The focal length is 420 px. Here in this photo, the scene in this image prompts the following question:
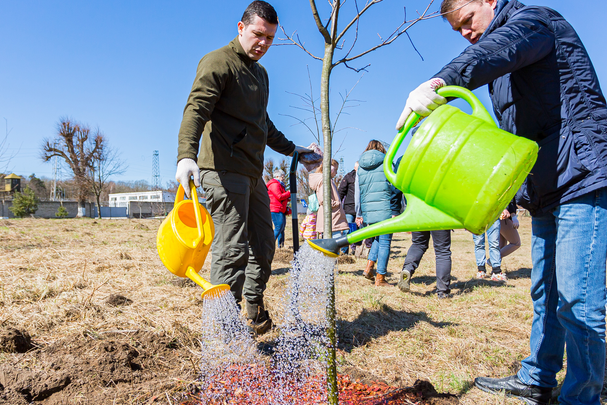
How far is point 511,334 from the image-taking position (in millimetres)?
3550

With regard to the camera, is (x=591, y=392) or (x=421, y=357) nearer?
(x=591, y=392)

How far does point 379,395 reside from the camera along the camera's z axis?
6.95 ft

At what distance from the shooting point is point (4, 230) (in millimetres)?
10409

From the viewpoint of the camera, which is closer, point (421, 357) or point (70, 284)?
point (421, 357)

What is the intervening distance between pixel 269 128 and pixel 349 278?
328cm

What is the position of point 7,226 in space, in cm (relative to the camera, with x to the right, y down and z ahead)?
(-867, 71, 1176)

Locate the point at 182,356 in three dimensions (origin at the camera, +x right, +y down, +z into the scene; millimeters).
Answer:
(-733, 923, 2514)

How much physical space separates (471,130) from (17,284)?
4613 millimetres

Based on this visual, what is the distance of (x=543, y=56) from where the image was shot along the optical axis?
1.72 metres

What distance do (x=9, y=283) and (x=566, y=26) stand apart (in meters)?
5.08

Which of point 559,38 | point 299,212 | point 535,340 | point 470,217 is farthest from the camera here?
point 299,212

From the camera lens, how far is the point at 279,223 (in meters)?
8.54

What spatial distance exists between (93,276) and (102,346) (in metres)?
3.02

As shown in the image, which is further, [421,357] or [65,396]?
[421,357]

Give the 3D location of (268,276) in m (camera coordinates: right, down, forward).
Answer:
(-0.25, 0.49, 2.84)

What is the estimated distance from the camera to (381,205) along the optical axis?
5.36 metres

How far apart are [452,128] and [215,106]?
61.3 inches

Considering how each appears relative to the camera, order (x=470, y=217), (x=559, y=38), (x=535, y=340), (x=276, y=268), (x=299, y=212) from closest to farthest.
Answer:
(x=470, y=217)
(x=559, y=38)
(x=535, y=340)
(x=276, y=268)
(x=299, y=212)

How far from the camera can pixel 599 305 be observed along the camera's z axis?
182 centimetres

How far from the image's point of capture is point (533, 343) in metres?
2.32

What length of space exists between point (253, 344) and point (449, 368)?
4.08ft

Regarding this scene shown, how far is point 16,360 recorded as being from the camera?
227cm
